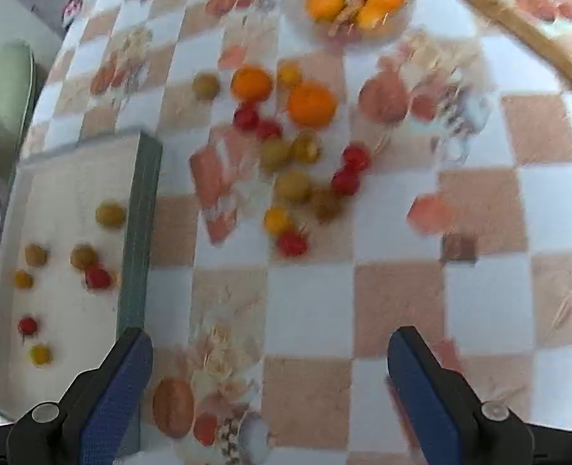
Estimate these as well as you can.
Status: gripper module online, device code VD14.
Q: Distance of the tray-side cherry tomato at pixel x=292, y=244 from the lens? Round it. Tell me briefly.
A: 28cm or so.
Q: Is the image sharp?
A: No, it looks soft and slightly blurry.
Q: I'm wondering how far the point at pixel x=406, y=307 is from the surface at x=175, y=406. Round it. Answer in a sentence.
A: It comes to 19cm.
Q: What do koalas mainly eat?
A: Eucalyptus leaves
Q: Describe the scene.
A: Small round red, orange and greenish-brown items that look like fruit or tomatoes are scattered on a checked, patterned cloth. A pale bin on the left holds several more of them, and a bowl at the top holds some orange ones. Two dark gripper fingertips show at the bottom.
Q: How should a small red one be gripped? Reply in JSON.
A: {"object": "small round red item", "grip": "gentle pinch from both sides", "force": "low", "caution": "may be soft and can roll"}
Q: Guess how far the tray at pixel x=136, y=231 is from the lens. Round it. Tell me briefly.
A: Somewhere near 31cm.
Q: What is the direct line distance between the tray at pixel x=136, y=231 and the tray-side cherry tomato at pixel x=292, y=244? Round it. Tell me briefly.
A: About 14cm.
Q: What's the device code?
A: VD14
